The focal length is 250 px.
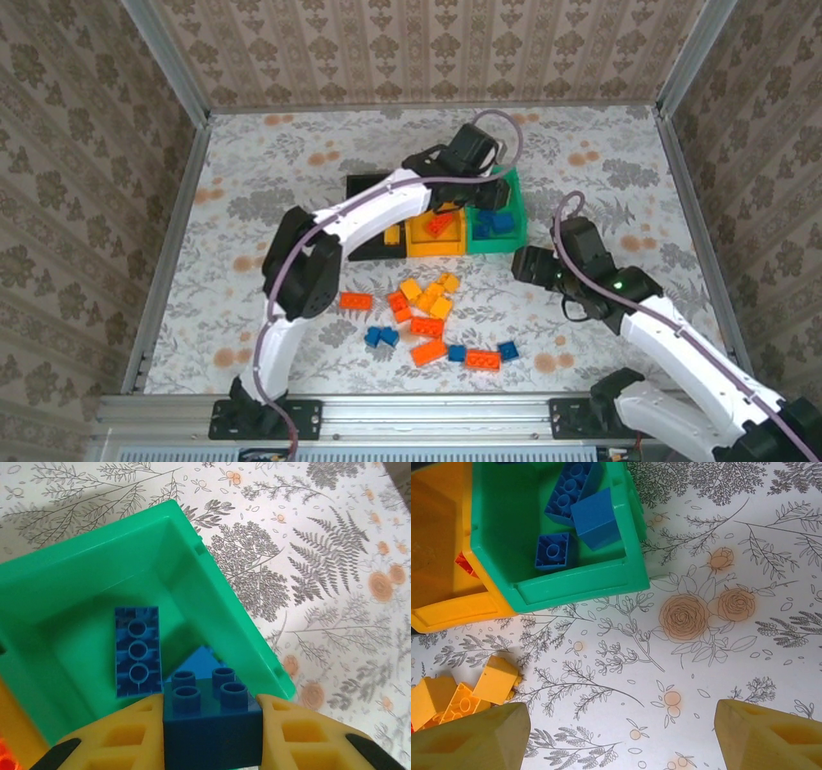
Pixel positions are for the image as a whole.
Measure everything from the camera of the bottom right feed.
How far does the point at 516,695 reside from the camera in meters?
0.247

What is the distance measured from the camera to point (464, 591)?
0.286 metres

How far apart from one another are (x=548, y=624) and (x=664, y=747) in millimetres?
150

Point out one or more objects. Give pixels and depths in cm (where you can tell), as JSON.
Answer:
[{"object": "orange-red scrap", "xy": [464, 565]}, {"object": "yellow bin", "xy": [442, 610], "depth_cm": 23.9}]

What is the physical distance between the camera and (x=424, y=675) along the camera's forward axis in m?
0.292

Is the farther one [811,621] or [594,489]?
[594,489]

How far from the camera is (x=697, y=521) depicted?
0.216 meters

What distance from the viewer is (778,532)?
19.3cm

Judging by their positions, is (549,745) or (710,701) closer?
(710,701)

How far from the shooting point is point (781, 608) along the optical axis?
0.604 feet

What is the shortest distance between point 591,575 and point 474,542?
0.089 m

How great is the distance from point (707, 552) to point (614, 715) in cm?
15.7

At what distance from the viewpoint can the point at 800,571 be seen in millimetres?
184

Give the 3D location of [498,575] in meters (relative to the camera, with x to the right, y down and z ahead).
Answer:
(-0.093, -0.031, 0.198)

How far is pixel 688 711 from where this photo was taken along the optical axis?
0.635 ft

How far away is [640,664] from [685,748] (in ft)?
0.236

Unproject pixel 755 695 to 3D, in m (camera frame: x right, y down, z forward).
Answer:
(0.101, 0.057, 0.181)

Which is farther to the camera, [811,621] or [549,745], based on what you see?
[549,745]
